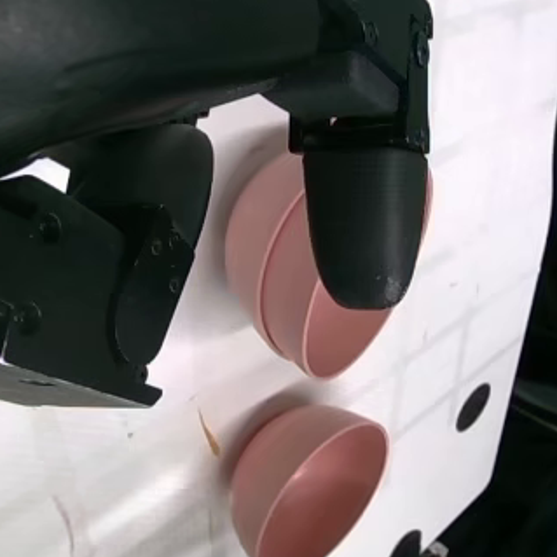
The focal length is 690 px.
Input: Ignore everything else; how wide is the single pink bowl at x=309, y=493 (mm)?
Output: I'd estimate 103 mm.
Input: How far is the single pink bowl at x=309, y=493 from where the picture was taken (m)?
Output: Approximately 0.498 m.
